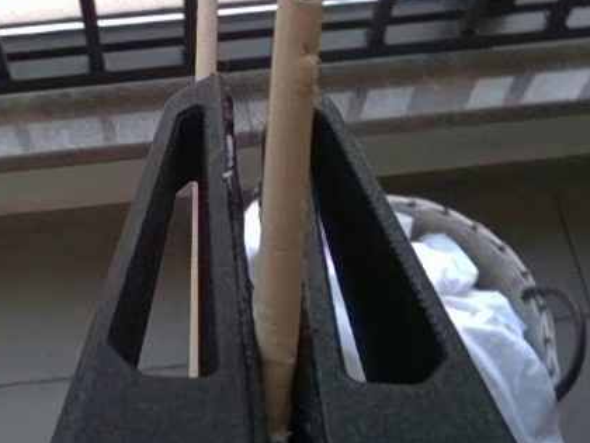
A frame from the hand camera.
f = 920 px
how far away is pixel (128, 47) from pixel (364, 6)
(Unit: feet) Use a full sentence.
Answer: Going straight from pixel (364, 6) to pixel (128, 47) covers 1.1 feet.
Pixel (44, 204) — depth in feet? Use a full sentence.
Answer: The camera sees pixel (44, 204) at a depth of 4.6 feet.
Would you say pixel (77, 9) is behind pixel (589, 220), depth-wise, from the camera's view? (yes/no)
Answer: no
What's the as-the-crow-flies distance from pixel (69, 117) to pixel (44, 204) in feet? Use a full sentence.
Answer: Taking depth into account, pixel (69, 117) and pixel (44, 204) are 0.7 feet apart.
